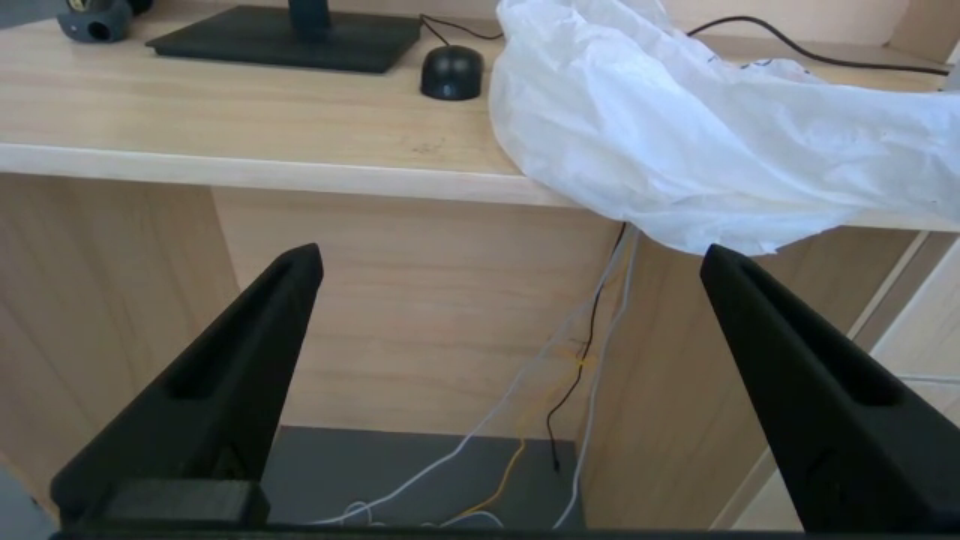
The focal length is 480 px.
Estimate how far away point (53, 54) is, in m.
0.46
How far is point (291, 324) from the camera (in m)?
0.11
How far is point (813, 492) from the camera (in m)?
0.09
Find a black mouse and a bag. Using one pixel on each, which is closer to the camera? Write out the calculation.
Black mouse: at (452, 80), depth ≈ 39.3 cm
Bag: at (722, 152), depth ≈ 22.2 cm
Compare the depths: 22.2 < 39.3
Closer to the camera: bag
